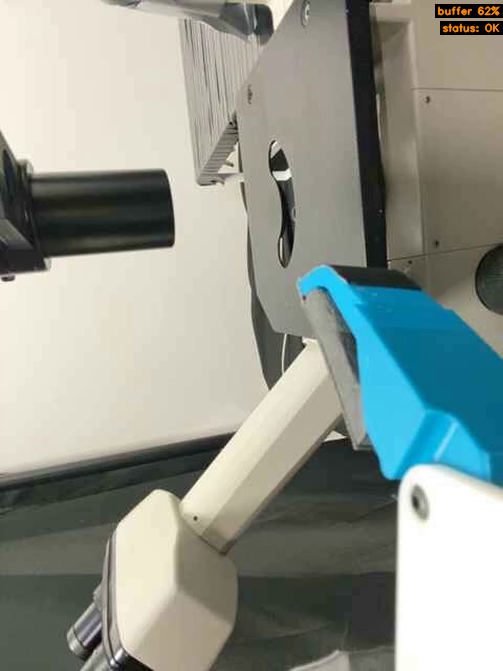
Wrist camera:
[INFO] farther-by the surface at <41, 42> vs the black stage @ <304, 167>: 53.3 centimetres
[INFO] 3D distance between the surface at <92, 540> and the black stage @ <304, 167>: 78.9 centimetres
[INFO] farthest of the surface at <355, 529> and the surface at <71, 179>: the surface at <355, 529>
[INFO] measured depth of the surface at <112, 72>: 83.9 centimetres
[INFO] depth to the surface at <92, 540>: 82.7 centimetres
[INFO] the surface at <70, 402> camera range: 89.1 centimetres
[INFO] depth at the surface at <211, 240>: 92.0 centimetres
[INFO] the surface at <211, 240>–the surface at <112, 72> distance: 34.3 centimetres
